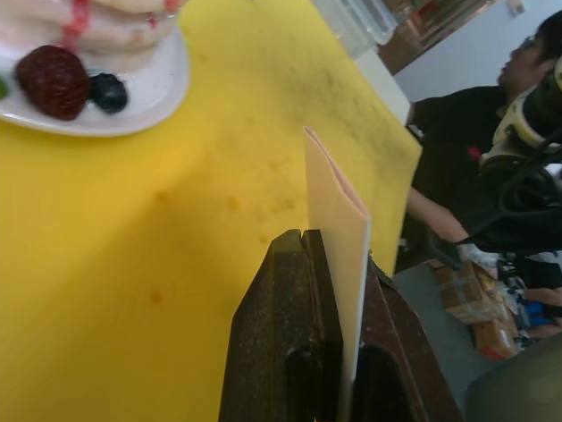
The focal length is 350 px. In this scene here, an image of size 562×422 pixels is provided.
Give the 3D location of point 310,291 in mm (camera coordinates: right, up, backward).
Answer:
(5, -13, -58)

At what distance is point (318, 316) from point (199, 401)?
24mm

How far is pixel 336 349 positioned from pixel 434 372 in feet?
0.051

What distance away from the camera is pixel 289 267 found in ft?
0.206

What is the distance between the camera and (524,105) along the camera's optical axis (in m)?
0.271

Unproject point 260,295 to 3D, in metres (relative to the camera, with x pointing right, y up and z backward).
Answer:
(-0.004, -0.014, -0.060)

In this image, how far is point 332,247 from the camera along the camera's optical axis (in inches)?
2.46

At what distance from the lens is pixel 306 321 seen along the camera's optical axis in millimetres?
54

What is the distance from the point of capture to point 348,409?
0.174 feet

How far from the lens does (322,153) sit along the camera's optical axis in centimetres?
8.1

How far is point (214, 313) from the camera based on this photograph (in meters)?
0.063

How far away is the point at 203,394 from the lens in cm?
5.7

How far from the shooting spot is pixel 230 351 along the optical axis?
56mm

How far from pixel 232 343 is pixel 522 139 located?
0.290 metres

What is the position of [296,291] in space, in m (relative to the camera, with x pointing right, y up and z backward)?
(0.002, -0.013, -0.058)
